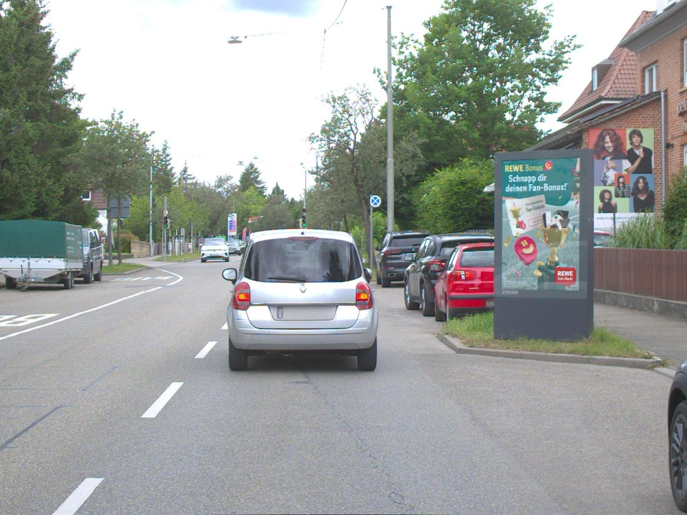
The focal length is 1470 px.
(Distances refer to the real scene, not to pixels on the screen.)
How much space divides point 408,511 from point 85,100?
69.9 m

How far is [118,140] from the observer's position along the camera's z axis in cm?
6688

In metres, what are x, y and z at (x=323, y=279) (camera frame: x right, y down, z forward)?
(-0.21, 0.22, 15.50)

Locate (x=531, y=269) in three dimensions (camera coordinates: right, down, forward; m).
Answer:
(2.49, 0.16, 19.56)

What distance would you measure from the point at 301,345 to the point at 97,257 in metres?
36.9

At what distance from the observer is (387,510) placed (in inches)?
321

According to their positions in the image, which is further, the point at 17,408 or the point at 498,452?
the point at 17,408

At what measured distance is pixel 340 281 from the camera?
1549 centimetres

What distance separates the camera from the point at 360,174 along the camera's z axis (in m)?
60.4

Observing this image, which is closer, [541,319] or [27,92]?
[541,319]

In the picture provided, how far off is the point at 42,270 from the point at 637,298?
21386mm

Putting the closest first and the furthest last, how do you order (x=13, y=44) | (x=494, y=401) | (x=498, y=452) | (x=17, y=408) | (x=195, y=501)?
(x=195, y=501)
(x=498, y=452)
(x=17, y=408)
(x=494, y=401)
(x=13, y=44)

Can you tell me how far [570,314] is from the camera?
19143mm

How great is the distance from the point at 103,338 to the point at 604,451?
12.0m

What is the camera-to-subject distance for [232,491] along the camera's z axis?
28.3 feet

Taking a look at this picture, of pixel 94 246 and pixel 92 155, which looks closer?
pixel 94 246

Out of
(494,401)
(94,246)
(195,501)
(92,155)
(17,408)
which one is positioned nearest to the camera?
(195,501)

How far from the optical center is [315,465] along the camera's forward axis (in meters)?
9.79

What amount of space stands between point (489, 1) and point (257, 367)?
5238cm

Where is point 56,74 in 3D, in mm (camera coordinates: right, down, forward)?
(-12358, -7821, 63028)

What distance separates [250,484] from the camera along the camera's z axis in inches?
350

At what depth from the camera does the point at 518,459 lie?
10102mm

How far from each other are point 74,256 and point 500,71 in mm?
27004
